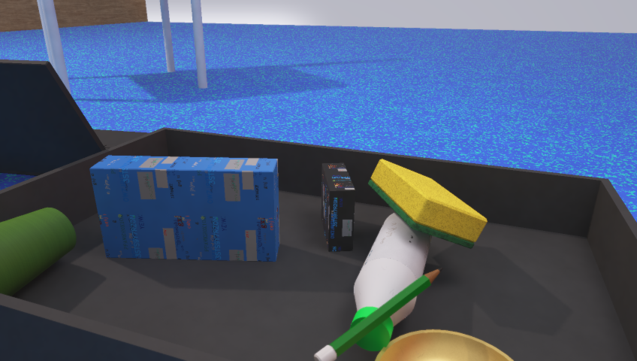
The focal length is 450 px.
**Question:** In terms of distance to the camera, which is greater: the pencil at pixel (375, 318) or point (497, 262)?
1: the pencil at pixel (375, 318)
2: point (497, 262)
**Answer:** 2

**Question:** I want to know how far the laptop at pixel (44, 121) is from the camera.
1: 0.600 meters
2: 1.232 meters
**Answer:** 1

**Question:** Determine whether the sponge at pixel (427, 204) is positioned at a distance of less than 0.2 meters from the camera.
1: No
2: Yes
**Answer:** 1

**Question:** From the camera, how far is the box at pixel (337, 207)?
1: 1.541 meters
2: 0.478 meters
3: 2.768 meters
4: 0.858 meters
**Answer:** 2

**Question:** Depth to point (34, 256), please.
1: 0.626 meters
2: 0.409 meters
**Answer:** 2

**Question:** depth from camera for point (96, 168)
1: 0.272 meters
2: 0.444 meters
**Answer:** 2

**Question:** Need the camera-distance difference: point (454, 53) minus point (153, 205).
1: 1.940 meters
2: 4.109 meters
3: 0.433 meters
4: 0.916 meters
**Answer:** 1

